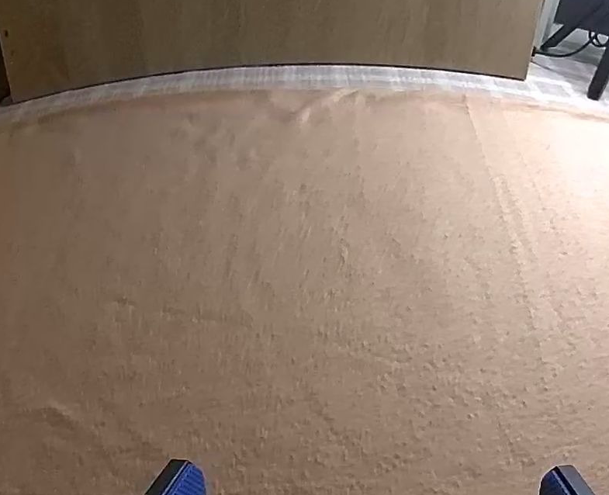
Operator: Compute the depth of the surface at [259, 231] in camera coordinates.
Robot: It's 29.5 cm away.
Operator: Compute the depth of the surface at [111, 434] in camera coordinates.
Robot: It's 21.1 cm away.
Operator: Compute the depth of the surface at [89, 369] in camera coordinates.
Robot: It's 23.6 cm away.
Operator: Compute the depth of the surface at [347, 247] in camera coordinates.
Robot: It's 28.4 cm away.
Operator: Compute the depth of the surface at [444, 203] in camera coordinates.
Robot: It's 30.9 cm away.
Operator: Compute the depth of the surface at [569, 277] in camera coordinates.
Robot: It's 26.5 cm away.
